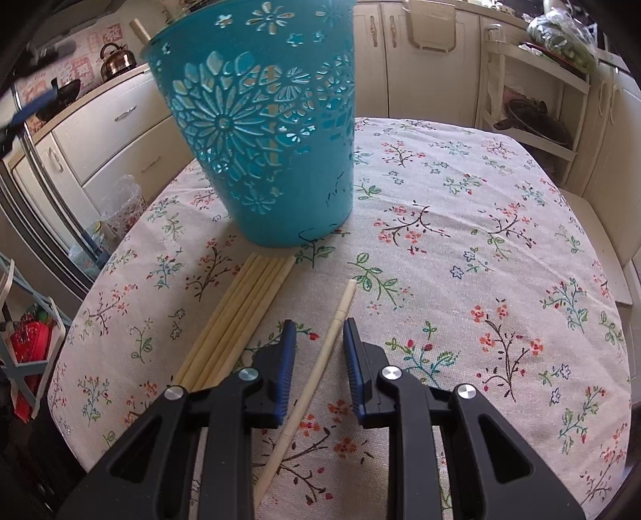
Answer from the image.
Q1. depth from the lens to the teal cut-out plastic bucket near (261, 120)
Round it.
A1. 10 cm

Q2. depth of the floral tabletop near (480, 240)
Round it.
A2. 15 cm

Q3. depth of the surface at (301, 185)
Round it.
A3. 14 cm

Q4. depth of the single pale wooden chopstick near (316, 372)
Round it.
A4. 12 cm

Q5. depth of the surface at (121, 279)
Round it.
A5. 18 cm

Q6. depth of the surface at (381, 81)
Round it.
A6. 74 cm

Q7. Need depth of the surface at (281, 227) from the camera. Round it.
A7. 16 cm

